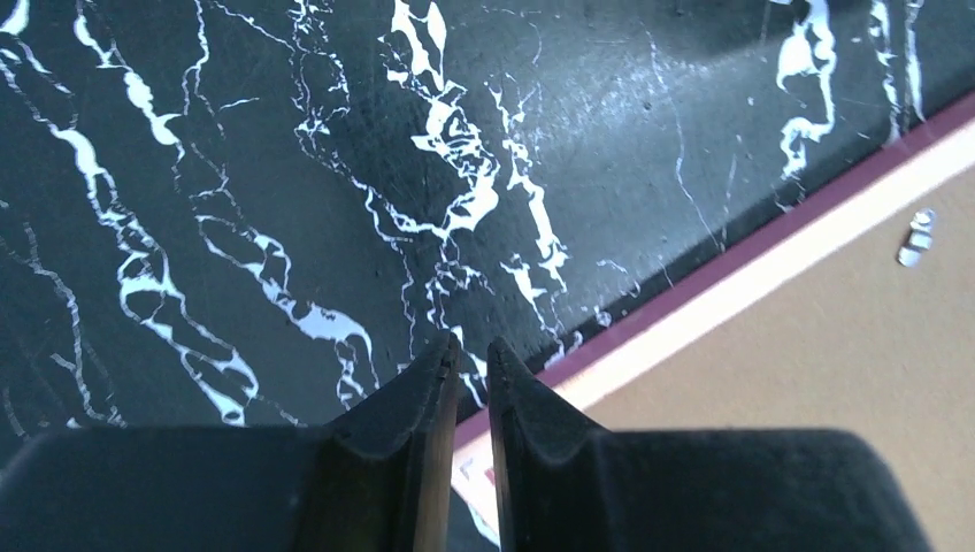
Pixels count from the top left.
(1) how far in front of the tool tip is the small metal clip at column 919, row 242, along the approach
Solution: 6.3 cm
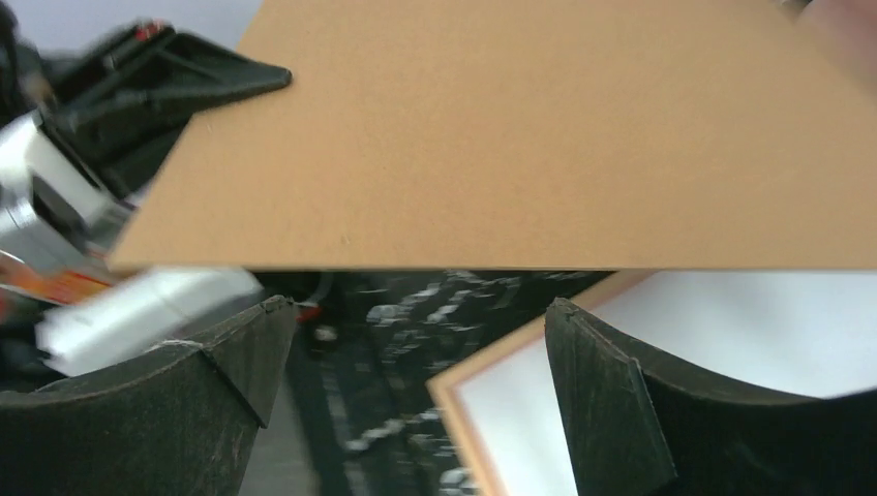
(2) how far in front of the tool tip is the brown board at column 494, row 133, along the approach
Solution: 12.1 cm
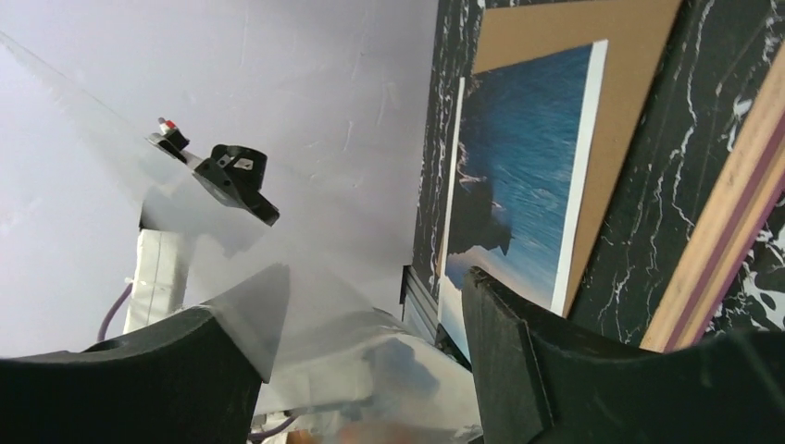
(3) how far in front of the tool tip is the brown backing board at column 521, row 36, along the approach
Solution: 36.4 cm
